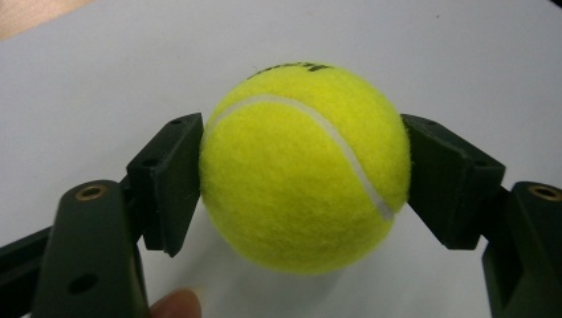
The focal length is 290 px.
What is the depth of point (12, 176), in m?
0.13
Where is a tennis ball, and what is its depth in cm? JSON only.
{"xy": [305, 167], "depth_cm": 7.7}
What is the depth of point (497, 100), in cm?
20.1
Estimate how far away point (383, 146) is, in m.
0.08
